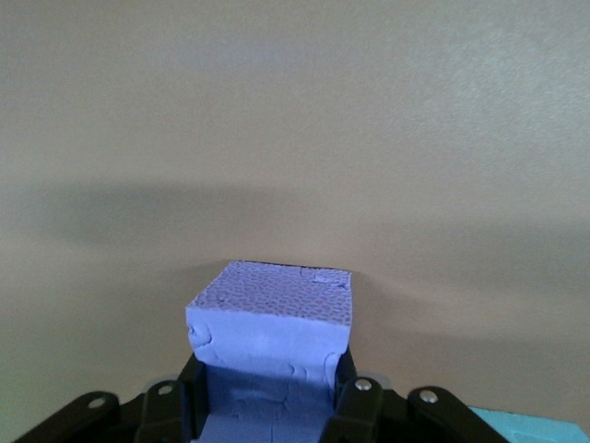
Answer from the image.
how far away is the held purple block at pixel (272, 323) from the camera in this shot
Options: 5.9 centimeters | 26.1 centimeters | 12.5 centimeters | 2.8 centimeters
Answer:
12.5 centimeters
Guess how far the spot at pixel (308, 273) is from the lens.
Options: 8.4 centimeters | 17.2 centimeters | 5.8 centimeters | 12.0 centimeters
Answer:
17.2 centimeters
Work out how far the spot at pixel (414, 349) is from the camera's viewpoint.
Options: 35.4 centimeters | 19.0 centimeters | 10.2 centimeters
Answer:
19.0 centimeters
Work out how far the spot at pixel (199, 370) is from the camera's viewpoint.
Options: 18.4 centimeters | 12.8 centimeters
Answer:
12.8 centimeters
